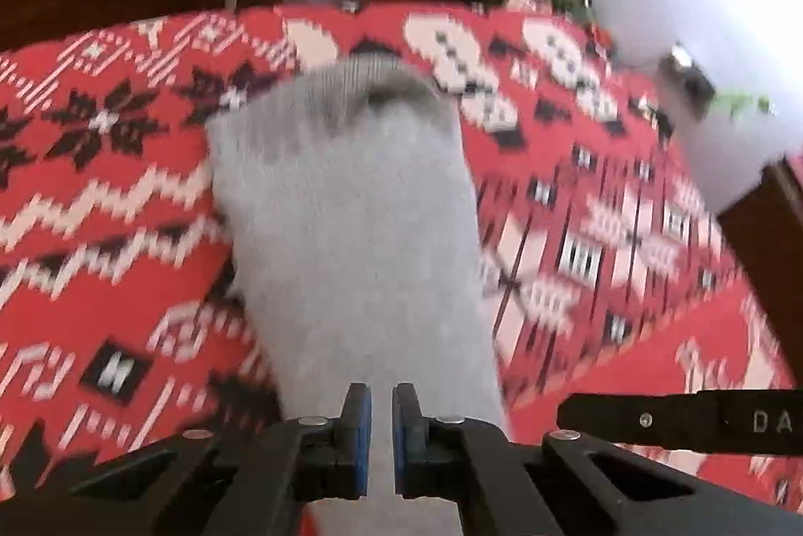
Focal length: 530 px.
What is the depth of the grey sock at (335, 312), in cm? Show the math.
Physical size ≈ 10.6 cm
Endpoints: (256, 330), (479, 281)
Size in pixels = sqrt((479 - 256)^2 + (330 - 281)^2) = 228 px
Depth = focal length * physical size / size in pixels = 530 * 10.6 / 228 = 24.6 cm
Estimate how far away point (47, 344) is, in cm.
20.6
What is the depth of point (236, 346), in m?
0.24
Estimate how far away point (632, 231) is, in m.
0.36
